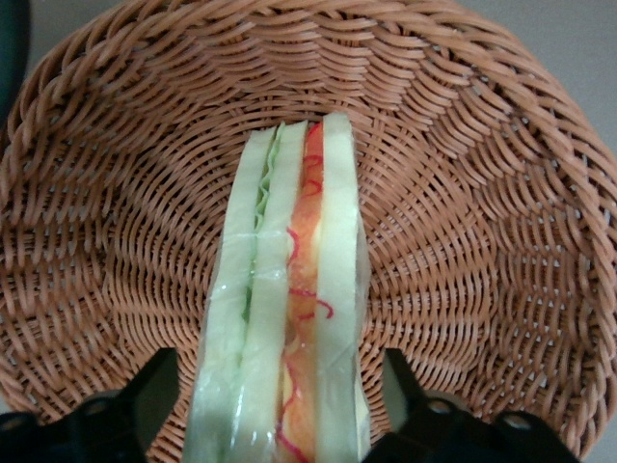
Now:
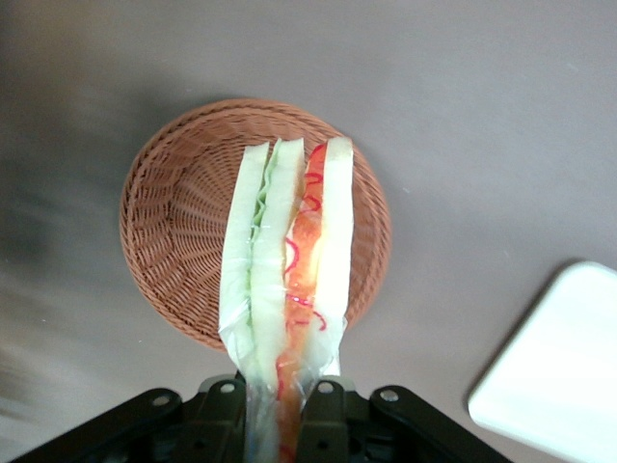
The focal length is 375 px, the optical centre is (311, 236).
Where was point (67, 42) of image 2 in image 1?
out of view
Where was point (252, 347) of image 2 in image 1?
moved
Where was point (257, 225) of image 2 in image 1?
moved
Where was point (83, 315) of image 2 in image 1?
out of view
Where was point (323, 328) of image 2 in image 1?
moved
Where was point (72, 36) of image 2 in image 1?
out of view
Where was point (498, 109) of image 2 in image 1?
out of view
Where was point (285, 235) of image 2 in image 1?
moved
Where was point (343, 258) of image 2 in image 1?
moved
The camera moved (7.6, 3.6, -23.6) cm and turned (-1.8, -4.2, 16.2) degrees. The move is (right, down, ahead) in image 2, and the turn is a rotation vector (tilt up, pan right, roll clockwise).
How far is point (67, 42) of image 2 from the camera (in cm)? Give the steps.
Same point in image 1: out of view, so can't triangulate
Estimated depth ≈ 39.6 cm
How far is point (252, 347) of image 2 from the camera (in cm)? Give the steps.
Same point in image 1: it moved, so can't triangulate
Estimated depth ≈ 12.6 cm
